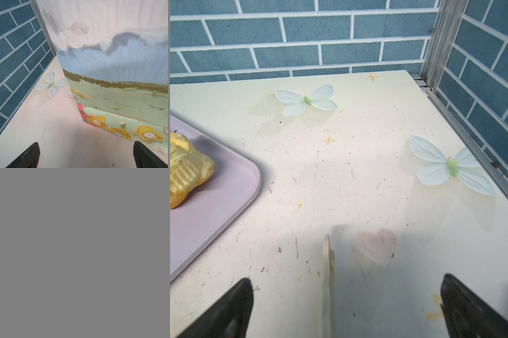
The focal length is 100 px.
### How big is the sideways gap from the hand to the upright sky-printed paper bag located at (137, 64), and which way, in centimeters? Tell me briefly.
About 3.5 cm right.

